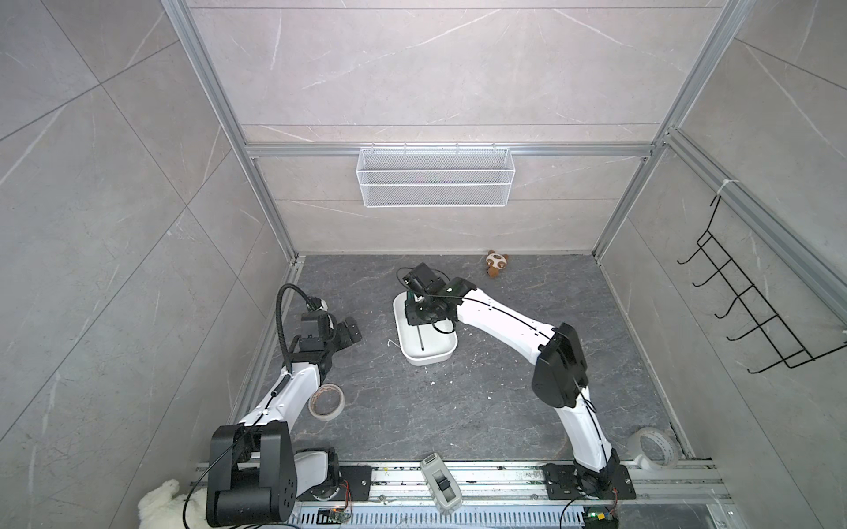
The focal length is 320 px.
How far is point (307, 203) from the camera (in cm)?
108.9
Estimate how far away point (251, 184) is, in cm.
98.9
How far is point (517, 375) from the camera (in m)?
0.924
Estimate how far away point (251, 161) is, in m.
0.939
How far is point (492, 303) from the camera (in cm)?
61.4
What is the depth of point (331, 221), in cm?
114.9
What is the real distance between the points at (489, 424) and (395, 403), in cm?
25.4
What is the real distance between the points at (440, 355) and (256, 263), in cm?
65.4
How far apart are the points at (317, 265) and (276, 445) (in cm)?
85.4
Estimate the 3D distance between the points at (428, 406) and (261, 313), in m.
0.636
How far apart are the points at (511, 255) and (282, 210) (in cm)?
83.4
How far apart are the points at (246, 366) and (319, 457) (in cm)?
51.4
